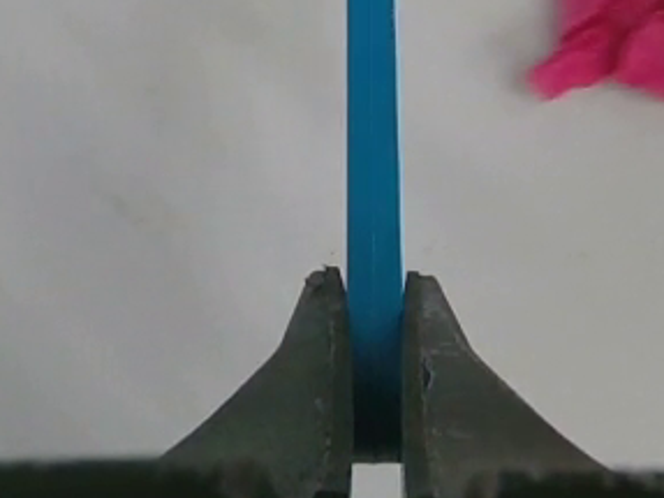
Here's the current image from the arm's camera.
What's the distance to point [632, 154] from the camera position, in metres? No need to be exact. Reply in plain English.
Measured from the camera, point [632, 154] is 0.30 metres away.

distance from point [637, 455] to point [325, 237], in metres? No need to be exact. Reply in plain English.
Point [637, 455] and point [325, 237] sit about 0.14 metres from each other.

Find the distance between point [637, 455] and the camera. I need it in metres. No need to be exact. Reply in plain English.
The camera is separated from point [637, 455] by 0.33 metres.

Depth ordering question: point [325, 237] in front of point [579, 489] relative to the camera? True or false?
False

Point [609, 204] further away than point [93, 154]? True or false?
False

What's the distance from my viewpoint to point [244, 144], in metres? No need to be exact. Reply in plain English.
Along the camera's viewing axis, point [244, 144] is 0.34 metres out.

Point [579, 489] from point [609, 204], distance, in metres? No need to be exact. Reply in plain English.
Point [579, 489] and point [609, 204] are 0.29 metres apart.

